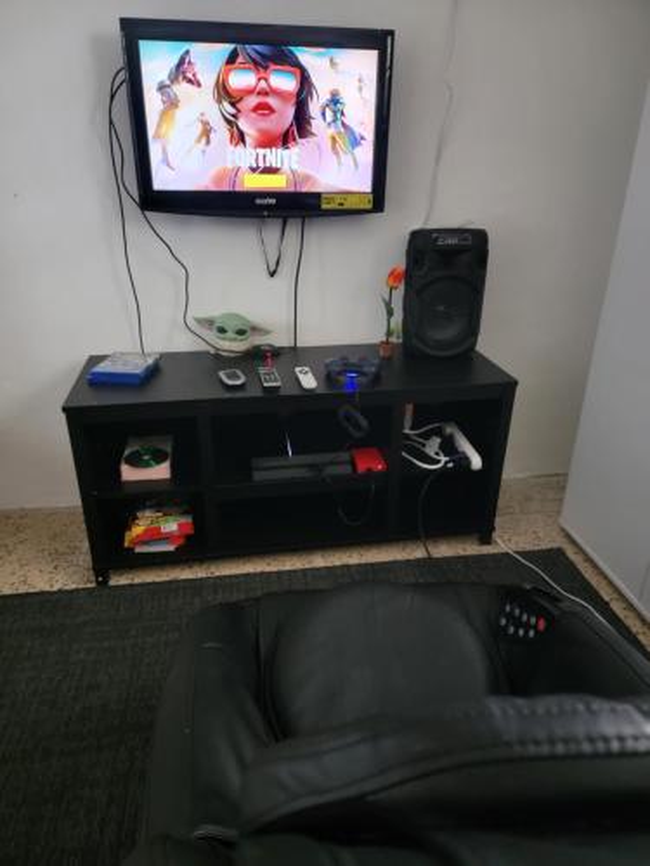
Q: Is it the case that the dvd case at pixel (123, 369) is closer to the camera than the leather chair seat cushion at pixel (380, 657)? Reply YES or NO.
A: NO
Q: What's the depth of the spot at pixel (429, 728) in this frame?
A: 0.83 m
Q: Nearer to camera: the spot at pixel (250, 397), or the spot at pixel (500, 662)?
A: the spot at pixel (500, 662)
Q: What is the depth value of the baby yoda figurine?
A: 2.17 m
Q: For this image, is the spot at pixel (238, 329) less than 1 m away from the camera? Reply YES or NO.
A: NO
